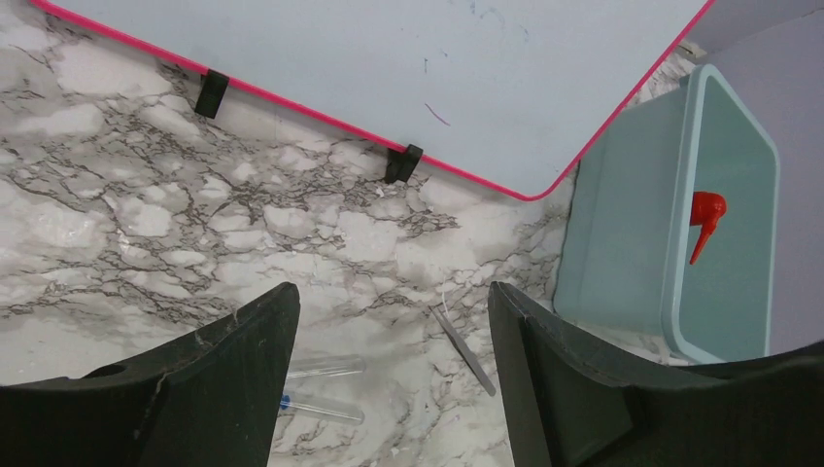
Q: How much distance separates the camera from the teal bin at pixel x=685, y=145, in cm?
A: It's 38.7 cm away.
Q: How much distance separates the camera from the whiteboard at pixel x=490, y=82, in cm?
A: It's 32.4 cm away.
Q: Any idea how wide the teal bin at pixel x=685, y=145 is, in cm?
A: Just about 23.6 cm.
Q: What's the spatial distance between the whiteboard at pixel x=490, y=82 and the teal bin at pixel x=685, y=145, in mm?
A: Approximately 206 mm.
